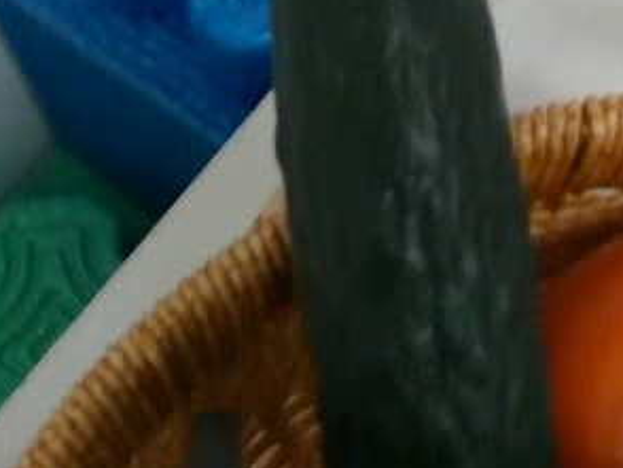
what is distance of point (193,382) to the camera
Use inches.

About 8.5 inches.

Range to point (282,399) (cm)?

About 24.1 centimeters.

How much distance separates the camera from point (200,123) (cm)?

About 41.2 centimeters.

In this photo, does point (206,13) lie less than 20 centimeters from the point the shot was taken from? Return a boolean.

False

